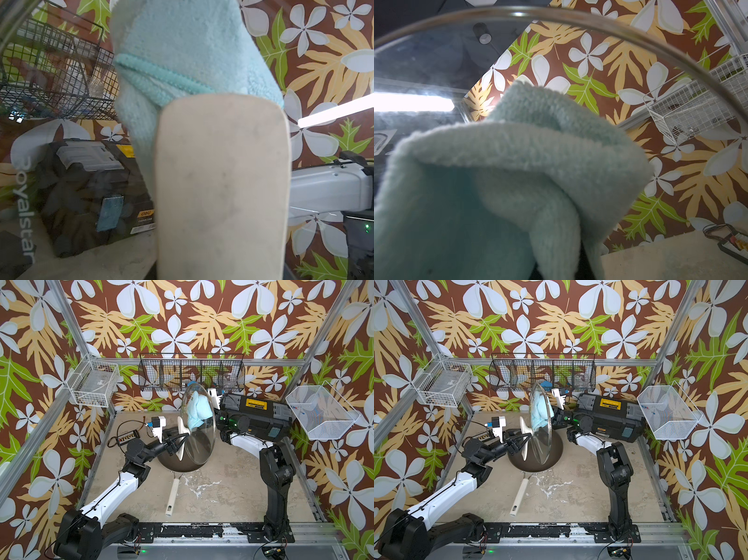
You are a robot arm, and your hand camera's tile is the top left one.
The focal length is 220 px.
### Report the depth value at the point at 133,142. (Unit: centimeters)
9.5 cm

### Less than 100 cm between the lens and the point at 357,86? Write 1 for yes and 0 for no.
1

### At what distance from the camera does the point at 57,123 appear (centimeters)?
59.1 cm

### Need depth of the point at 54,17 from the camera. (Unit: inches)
18.8 in

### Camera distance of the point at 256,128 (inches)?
2.4 in

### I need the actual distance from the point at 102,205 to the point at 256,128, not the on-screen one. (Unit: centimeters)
47.9 cm

